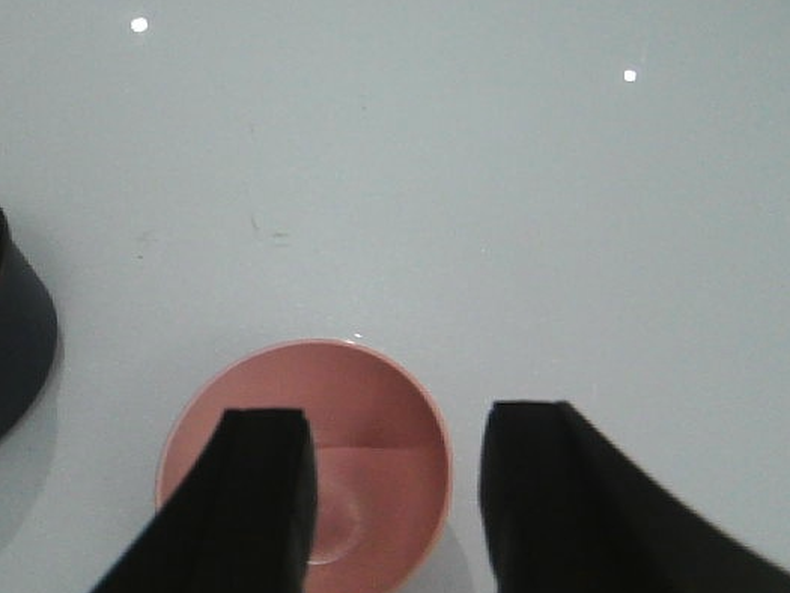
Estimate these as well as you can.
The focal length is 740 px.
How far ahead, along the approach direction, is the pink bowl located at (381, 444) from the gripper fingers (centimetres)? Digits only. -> 22.1
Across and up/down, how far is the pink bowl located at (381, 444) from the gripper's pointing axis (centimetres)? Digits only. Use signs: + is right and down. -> -0.3, 14.9
